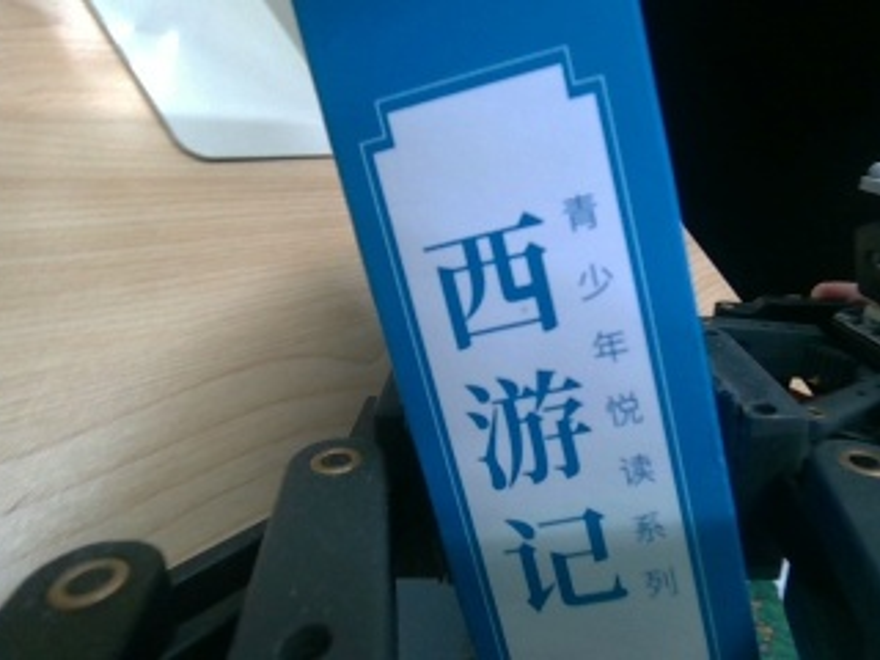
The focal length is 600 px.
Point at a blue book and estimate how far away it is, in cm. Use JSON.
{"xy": [488, 97], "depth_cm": 6.0}
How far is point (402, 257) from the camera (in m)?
0.07
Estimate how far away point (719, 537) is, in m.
0.07
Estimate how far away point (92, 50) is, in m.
0.21
